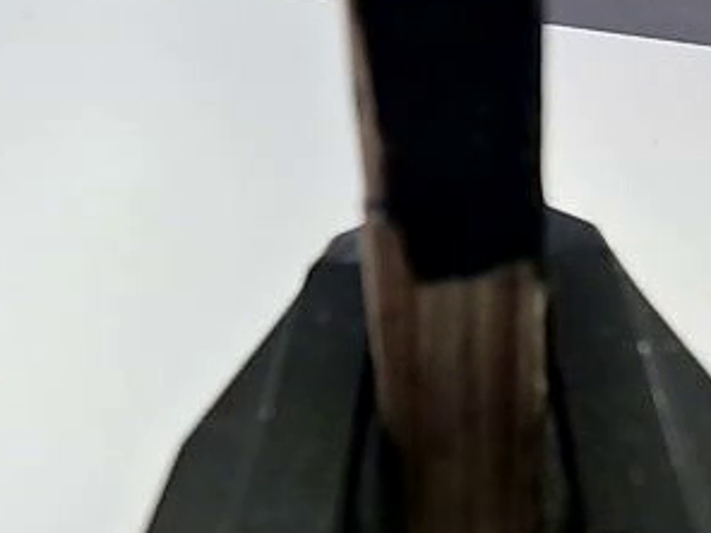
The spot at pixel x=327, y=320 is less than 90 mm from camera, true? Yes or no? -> yes
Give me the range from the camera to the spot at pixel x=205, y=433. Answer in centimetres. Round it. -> 6 cm
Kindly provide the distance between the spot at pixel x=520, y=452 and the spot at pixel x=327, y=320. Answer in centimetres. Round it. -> 2 cm
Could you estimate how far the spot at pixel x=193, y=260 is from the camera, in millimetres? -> 278 mm
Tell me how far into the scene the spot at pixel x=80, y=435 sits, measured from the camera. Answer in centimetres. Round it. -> 22 cm
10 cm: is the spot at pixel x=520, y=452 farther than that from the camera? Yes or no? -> no
